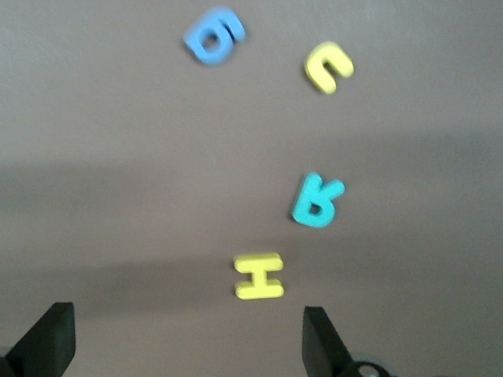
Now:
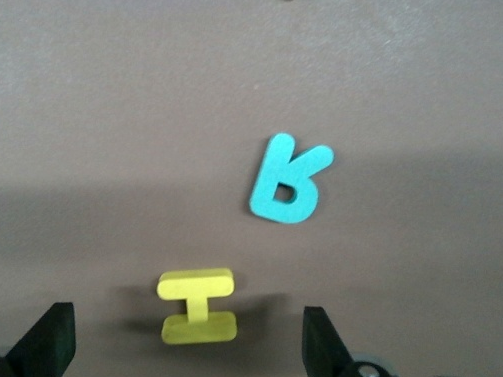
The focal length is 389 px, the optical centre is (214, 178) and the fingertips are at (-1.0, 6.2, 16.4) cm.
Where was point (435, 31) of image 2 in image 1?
[410, 113]
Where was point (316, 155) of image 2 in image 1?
[334, 187]
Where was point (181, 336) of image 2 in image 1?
[248, 294]
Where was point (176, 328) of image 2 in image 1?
[245, 289]
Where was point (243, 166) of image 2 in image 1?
[288, 191]
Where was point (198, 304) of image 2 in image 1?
[260, 275]
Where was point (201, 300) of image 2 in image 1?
[262, 273]
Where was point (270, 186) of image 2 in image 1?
[305, 204]
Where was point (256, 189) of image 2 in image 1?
[296, 206]
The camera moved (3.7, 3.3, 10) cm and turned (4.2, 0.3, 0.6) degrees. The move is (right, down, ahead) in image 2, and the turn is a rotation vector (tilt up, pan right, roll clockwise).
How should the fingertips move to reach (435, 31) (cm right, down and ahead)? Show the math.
In image 1: (410, 113)
Lens distortion: small
Corrected for the turn = (410, 113) rotated by (-4.2, -0.3, -0.6) degrees = (405, 140)
Disparity in y = 140 - 31 = 109 px
Pixels from centre = 140 - 178 = -38 px
Depth = (focal length * move down - pixels from centre * move ahead) / disparity = (389 * 3.3 - (-38) * 10) / 109 = (1283.7 - (-380)) / 109 = 1663.7 / 109 = 15.3 cm
Right of the camera: about 8.9 cm
Down from the camera: about -5.8 cm
Offset = (right, down, depth) - fingertips = (8.9, -5.8, 15.3) - (-1.0, 6.2, 16.4) = (9.9, -12.0, -1.1) cm
Between the fingers? no
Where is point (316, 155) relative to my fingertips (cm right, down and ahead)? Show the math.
In image 1: (334, 187)
Lens distortion: small
Corrected for the turn = (334, 187) rotated by (-4.2, -0.3, -0.6) degrees = (333, 214)
Disparity in y = 214 - 155 = 59 px
Pixels from centre = 214 - 178 = 36 px
Depth = (focal length * move down - pixels from centre * move ahead) / disparity = (389 * 3.3 - 36 * 10) / 59 = (1283.7 - 360) / 59 = 923.7 / 59 = 15.7 cm
Right of the camera = (x - centre x) * depth / focal length = (316 - 214) * 15.7 / 389 = 4.1 cm
Down from the camera = (y - centre y) * depth / focal length = (155 - 178) * 15.7 / 389 = -0.9 cm
Offset = (right, down, depth) - fingertips = (4.1, -0.9, 15.7) - (-1.0, 6.2, 16.4) = (5.1, -7.1, -0.7) cm
Between the fingers? no
